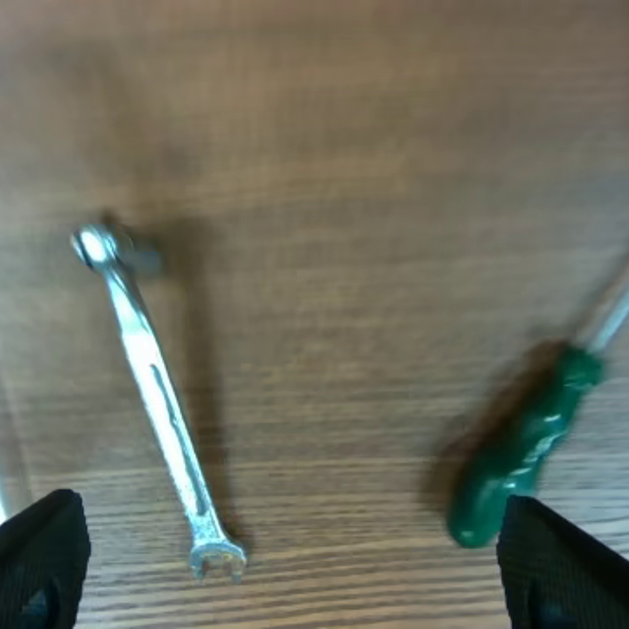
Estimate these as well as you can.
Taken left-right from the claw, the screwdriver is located 68mm to the right.
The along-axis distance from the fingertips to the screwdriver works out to 76mm.
